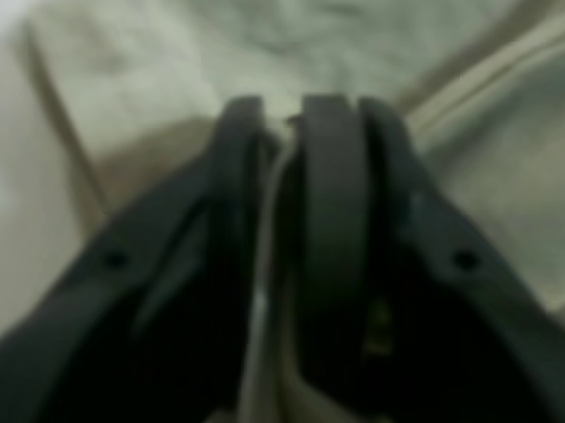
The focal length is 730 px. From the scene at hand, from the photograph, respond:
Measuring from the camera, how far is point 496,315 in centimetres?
7.6

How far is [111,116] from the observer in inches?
5.27

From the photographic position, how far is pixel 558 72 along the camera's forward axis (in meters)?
0.126

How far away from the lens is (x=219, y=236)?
9.4cm

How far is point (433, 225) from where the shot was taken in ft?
0.301

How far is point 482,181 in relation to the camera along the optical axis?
12.9 cm

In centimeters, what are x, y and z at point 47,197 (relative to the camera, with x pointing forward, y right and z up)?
(15.4, -4.9, 0.3)

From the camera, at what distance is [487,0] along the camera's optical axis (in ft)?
0.432

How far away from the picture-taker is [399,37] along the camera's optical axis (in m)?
0.133

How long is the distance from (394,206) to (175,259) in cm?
2.8

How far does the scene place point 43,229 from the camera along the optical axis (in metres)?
0.154

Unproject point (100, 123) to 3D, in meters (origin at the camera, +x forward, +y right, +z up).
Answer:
(0.134, -0.033, 0.016)

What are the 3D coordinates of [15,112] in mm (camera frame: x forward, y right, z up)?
(156, -56, 21)
